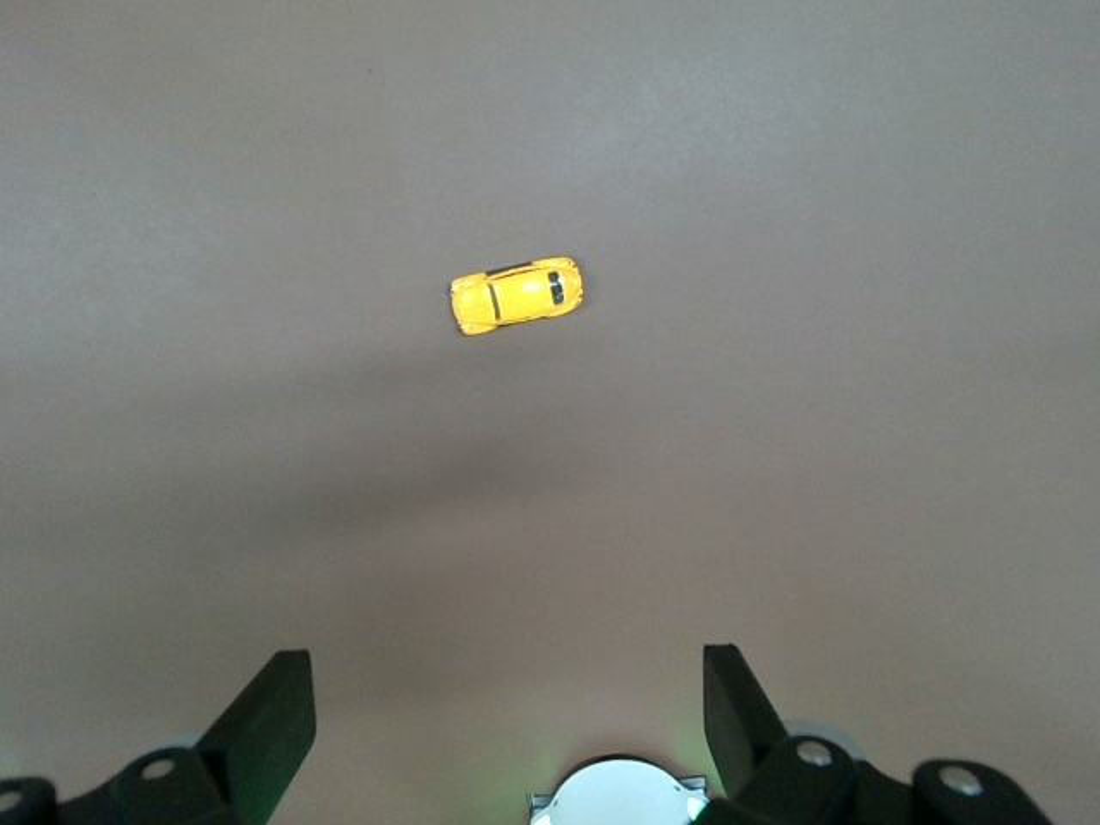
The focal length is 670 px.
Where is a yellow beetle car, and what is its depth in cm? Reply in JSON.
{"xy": [516, 294], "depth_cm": 50.5}
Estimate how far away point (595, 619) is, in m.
0.628
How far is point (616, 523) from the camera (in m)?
0.600
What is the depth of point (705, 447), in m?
0.579
